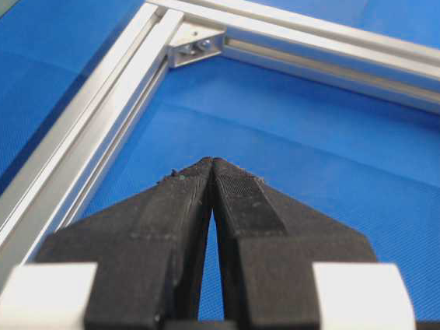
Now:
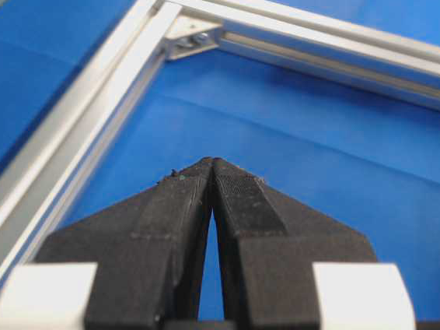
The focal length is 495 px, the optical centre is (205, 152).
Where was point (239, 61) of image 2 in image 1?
[241, 66]
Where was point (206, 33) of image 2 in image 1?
[208, 39]
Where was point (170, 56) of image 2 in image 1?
[173, 63]
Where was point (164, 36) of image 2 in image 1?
[167, 44]
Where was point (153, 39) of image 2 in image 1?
[156, 46]
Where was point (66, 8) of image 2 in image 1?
[68, 16]
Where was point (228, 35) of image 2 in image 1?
[230, 41]
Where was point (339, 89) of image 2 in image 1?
[341, 93]
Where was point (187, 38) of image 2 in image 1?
[190, 45]
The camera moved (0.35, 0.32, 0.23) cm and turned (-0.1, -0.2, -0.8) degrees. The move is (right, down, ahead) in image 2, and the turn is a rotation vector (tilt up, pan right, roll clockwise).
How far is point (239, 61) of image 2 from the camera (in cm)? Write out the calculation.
Same point in image 1: (241, 66)
Lens distortion: small
Corrected for the turn = (241, 66) rotated by (0.1, 0.2, 0.8) degrees = (244, 66)
Shift in x = 244 - 239 = 5 px, too small to triangulate
Depth by eye ~ 33.7 cm
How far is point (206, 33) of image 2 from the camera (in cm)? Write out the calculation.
Same point in image 1: (208, 39)
Lens distortion: small
Corrected for the turn = (208, 39) rotated by (0.1, 0.2, 0.8) degrees = (211, 38)
Shift in x = 211 - 206 = 5 px, too small to triangulate
Depth by eye ~ 32.5 cm
